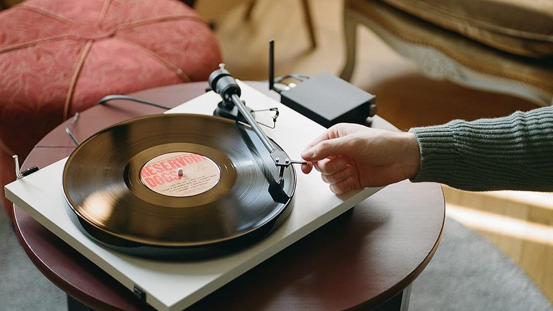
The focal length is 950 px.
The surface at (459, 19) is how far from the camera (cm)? 197
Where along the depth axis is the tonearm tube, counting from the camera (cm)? 135
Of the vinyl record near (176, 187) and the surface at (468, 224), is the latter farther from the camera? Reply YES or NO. YES
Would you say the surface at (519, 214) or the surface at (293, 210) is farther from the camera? surface at (519, 214)
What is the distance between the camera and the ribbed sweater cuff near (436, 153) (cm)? 126
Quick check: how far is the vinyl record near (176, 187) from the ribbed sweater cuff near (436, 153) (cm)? 34
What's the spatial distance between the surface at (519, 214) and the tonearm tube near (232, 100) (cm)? 82
